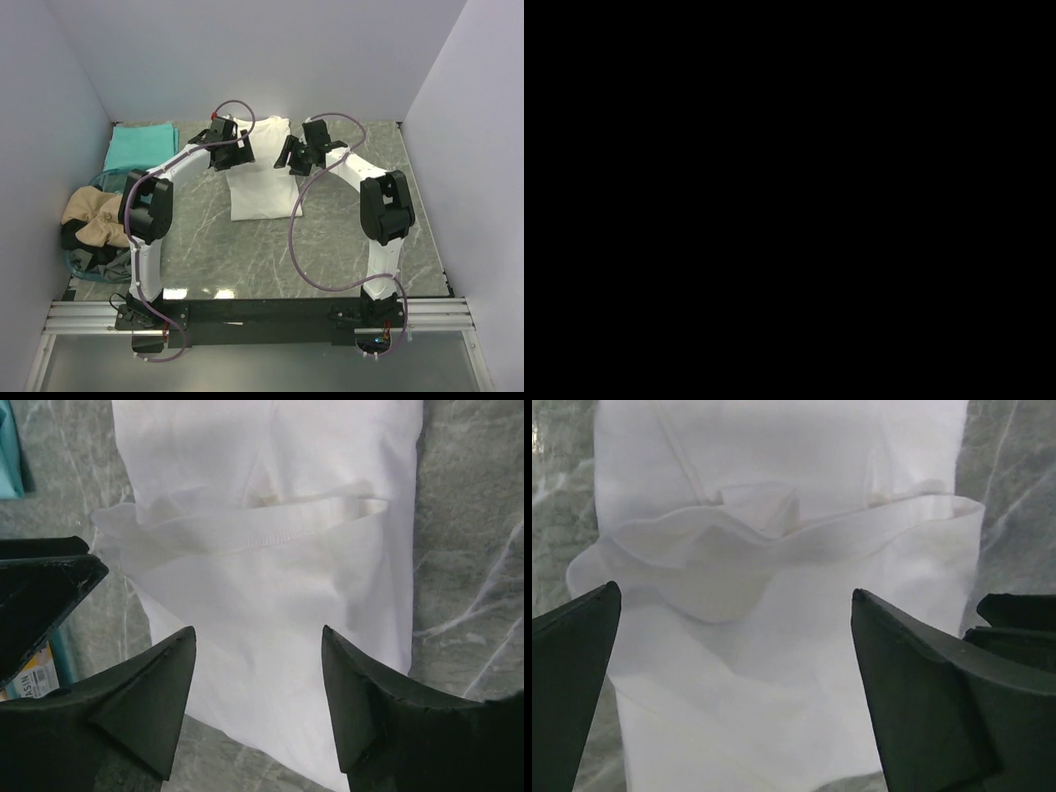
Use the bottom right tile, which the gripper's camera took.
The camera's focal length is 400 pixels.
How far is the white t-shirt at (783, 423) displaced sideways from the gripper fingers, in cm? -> 2.3 to the right
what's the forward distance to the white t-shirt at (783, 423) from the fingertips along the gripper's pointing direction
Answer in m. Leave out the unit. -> 0.114
